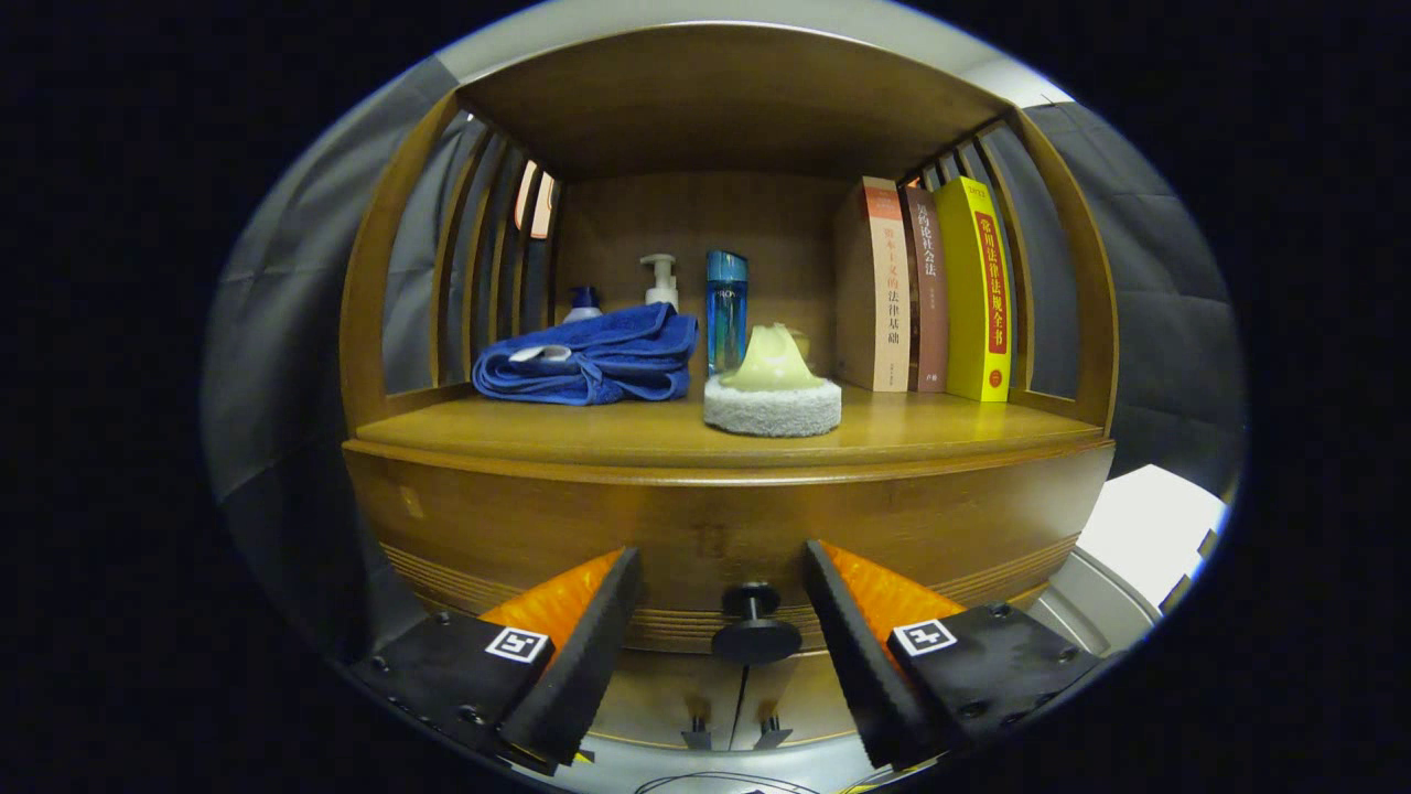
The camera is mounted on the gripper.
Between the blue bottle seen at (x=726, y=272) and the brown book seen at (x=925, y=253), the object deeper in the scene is the blue bottle.
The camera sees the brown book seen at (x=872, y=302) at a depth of 33.6 cm.
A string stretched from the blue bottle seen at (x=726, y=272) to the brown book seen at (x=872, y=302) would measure 18.4 cm.
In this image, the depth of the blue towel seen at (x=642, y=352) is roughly 26.7 cm.
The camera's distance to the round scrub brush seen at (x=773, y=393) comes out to 18.1 cm.
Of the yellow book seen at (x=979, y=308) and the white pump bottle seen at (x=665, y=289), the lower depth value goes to the yellow book.
